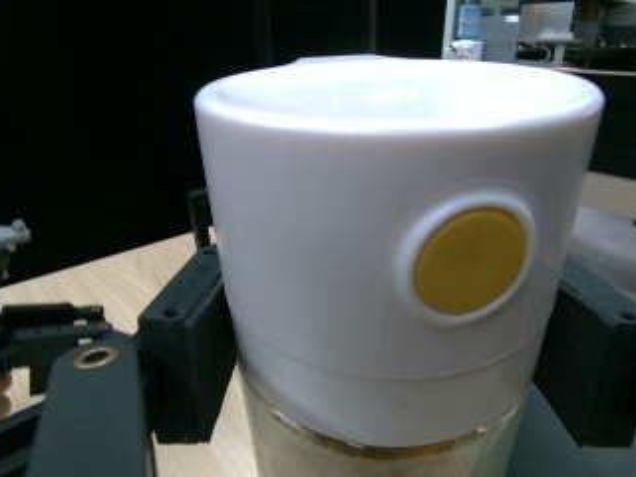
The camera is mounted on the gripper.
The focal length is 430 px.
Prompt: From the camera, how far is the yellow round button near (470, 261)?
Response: 49 mm.

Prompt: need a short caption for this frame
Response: A gripper's dark jaws around a white-topped container with a round yellow button.

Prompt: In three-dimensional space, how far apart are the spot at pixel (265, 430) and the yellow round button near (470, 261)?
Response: 47 mm.

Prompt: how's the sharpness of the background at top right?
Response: Slightly soft and blurry

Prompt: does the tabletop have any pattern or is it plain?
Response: It has a light wood grain pattern.

